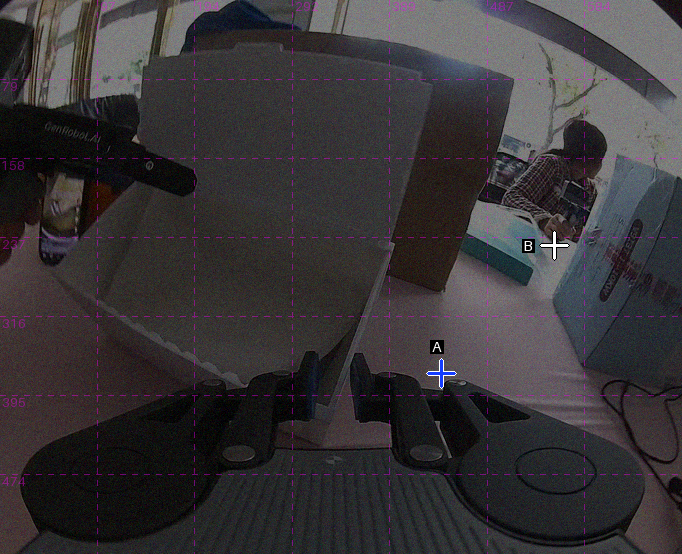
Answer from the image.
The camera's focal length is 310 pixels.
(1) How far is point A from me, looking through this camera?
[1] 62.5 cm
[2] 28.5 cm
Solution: [2]
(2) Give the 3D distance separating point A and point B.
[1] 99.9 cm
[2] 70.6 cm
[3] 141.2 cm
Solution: [2]
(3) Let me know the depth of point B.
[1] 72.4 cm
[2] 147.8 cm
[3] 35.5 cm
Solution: [1]
